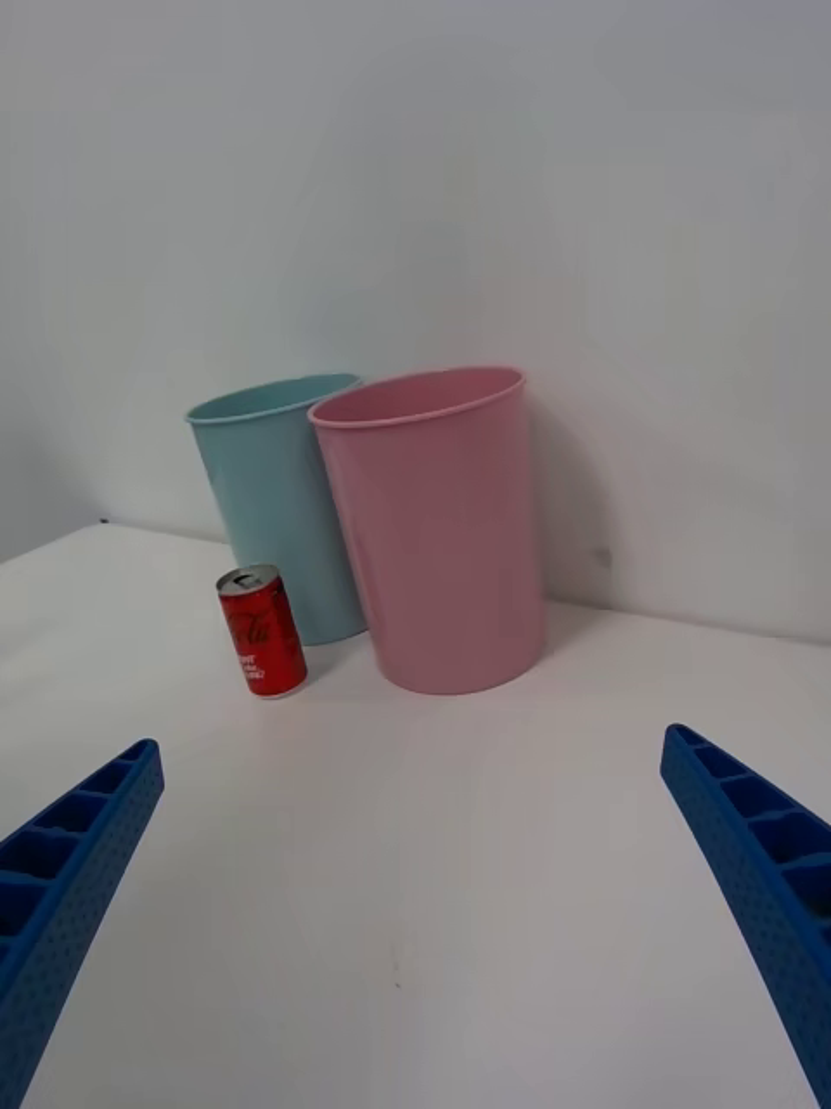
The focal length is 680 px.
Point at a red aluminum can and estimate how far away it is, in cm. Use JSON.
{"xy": [260, 621], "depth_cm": 53.6}
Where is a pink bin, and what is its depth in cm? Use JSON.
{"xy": [433, 503], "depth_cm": 46.3}
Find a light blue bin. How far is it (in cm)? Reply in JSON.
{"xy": [269, 482], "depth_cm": 56.8}
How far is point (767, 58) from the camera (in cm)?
38.3
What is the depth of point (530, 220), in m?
0.501
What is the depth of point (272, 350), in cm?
72.1
